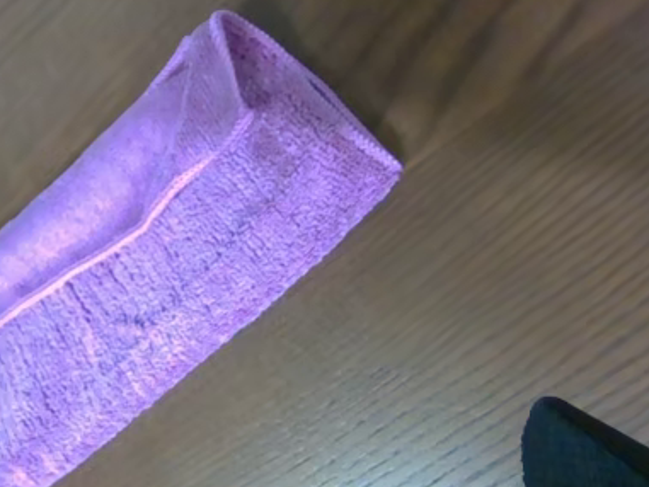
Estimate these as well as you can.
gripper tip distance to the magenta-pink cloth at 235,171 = 153mm.
